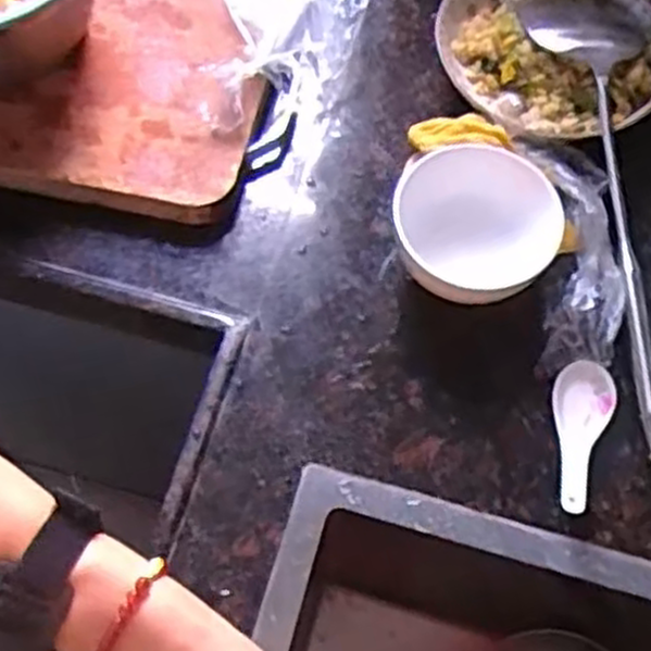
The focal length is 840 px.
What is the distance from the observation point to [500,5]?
0.70 meters

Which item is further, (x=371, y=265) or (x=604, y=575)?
(x=371, y=265)

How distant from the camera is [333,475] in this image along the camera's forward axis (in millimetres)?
549

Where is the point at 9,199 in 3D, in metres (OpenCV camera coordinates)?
(-0.238, -0.093, 0.633)

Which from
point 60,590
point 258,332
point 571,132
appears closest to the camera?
point 60,590

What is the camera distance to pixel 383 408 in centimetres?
57.1

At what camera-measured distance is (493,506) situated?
1.797ft

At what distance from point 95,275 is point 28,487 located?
266mm

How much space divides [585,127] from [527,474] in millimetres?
271

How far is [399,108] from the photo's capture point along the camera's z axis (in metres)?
0.70

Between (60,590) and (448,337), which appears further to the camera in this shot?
(448,337)

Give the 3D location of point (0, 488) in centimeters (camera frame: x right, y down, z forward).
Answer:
(-14.1, 7.1, 35.6)

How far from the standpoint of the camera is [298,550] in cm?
52.1

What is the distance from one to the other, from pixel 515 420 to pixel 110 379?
0.32m

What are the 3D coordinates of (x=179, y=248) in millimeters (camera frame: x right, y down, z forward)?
(-106, -55, 613)

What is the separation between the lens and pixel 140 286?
603 millimetres

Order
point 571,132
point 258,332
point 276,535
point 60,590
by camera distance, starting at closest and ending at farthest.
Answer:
point 60,590 < point 276,535 < point 258,332 < point 571,132

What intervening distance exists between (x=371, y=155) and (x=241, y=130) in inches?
4.13

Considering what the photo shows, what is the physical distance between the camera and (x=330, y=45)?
68.3 centimetres

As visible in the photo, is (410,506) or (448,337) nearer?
(410,506)

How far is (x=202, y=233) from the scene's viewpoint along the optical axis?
62.8 cm

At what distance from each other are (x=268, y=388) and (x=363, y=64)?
29.4cm

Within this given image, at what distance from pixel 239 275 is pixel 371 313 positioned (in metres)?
0.10
